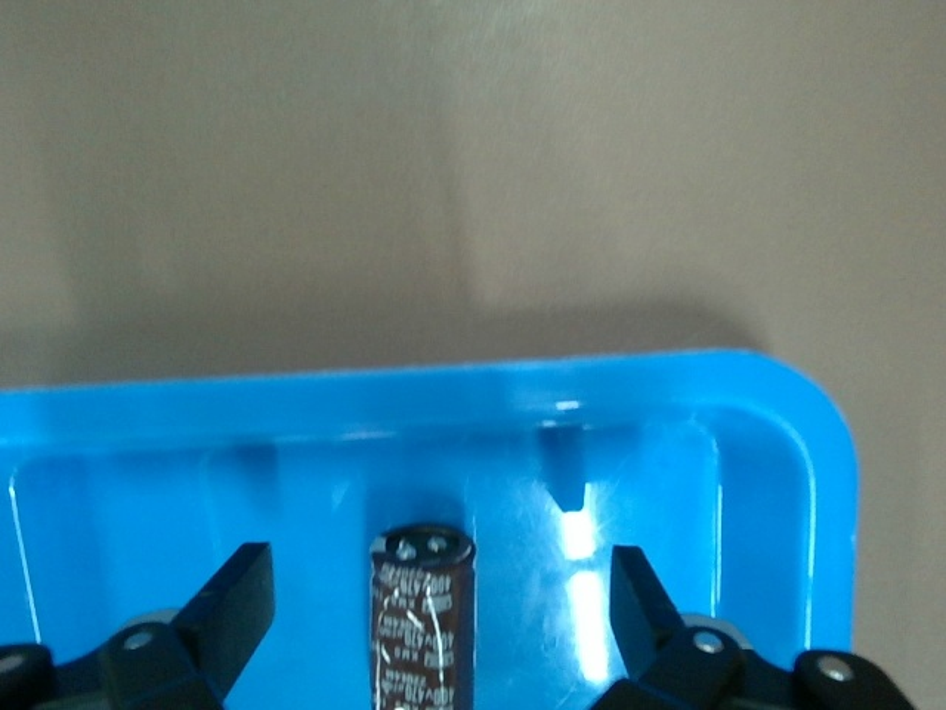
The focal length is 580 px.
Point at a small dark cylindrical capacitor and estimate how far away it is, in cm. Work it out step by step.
Location: (422, 562)
Opposite edges: (371, 617), (473, 617)
Apparent size = 473 - 371 = 102 px
Actual size ~ 2.7 cm
Depth = focal length * actual size / apparent size = 580 * 2.7 / 102 = 15.4 cm
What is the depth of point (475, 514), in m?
0.175
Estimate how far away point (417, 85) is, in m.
0.159
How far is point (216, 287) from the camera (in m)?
0.167
